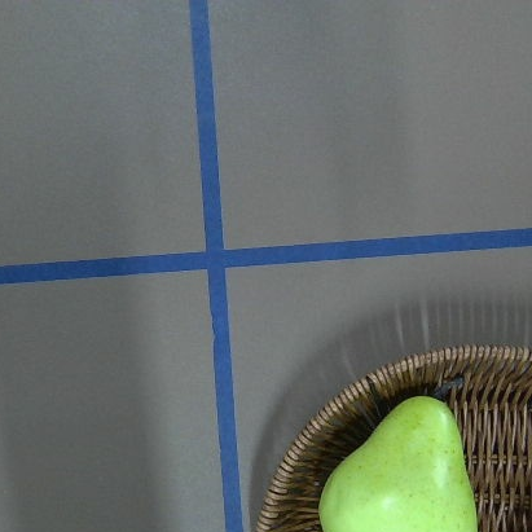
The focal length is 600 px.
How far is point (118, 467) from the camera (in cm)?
34.7
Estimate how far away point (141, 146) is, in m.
0.332
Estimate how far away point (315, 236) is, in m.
0.336
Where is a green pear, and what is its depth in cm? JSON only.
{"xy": [399, 518], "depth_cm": 27.4}
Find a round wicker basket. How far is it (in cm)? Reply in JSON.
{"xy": [531, 408], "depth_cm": 33.5}
